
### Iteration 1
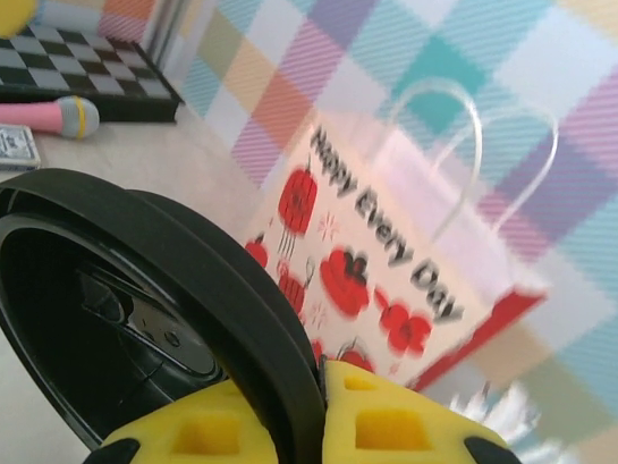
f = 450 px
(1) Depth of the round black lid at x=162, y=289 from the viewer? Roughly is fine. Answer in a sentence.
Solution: The depth is 6 cm.
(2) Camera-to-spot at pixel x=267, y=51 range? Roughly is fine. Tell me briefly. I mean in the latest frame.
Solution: About 68 cm from the camera.
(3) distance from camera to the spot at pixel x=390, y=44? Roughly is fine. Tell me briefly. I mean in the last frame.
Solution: About 56 cm.

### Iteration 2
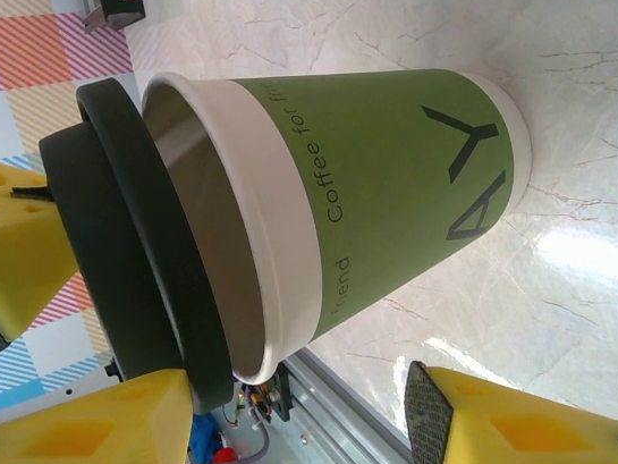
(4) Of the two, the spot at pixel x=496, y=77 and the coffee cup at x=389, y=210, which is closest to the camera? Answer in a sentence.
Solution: The coffee cup at x=389, y=210 is the nearer one.
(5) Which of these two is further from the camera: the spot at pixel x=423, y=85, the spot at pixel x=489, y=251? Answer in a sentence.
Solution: It's the spot at pixel x=489, y=251.
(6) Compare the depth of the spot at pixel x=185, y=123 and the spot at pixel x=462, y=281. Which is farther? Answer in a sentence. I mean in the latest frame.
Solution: I think the spot at pixel x=462, y=281.
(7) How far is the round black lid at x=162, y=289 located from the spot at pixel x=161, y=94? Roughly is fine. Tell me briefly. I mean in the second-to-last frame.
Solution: Just about 70 cm.
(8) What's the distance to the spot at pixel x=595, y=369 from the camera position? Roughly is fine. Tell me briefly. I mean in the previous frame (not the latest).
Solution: 49 cm from the camera.
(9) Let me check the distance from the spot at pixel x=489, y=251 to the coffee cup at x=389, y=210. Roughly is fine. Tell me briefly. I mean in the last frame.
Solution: Somewhere around 9 cm.
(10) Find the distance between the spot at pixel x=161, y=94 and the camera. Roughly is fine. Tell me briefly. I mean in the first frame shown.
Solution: Depth: 69 cm.
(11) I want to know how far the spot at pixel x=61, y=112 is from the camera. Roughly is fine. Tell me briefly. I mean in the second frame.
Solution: Roughly 62 cm.
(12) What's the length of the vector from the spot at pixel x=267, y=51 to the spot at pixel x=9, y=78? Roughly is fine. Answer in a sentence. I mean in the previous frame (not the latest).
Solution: The distance is about 35 cm.
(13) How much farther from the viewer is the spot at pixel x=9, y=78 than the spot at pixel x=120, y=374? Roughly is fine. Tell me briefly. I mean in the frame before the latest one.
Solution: Around 40 cm, I think.
